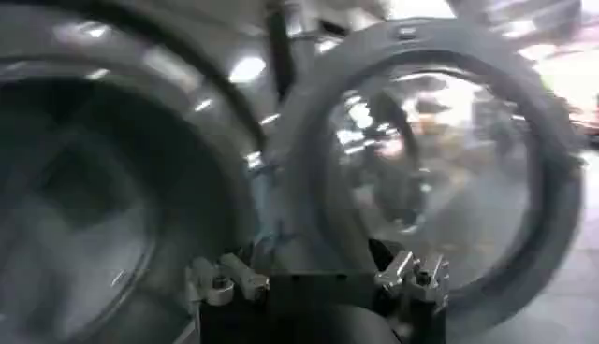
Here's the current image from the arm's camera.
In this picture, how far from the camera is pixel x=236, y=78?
approx. 52.2cm
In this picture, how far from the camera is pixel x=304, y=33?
approx. 68.9cm
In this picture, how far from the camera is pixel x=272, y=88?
approx. 59.7cm
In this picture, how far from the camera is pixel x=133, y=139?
approx. 40.7cm
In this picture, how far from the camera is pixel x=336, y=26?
approx. 77.6cm
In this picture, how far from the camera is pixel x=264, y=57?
approx. 58.6cm
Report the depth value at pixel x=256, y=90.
approx. 55.9cm
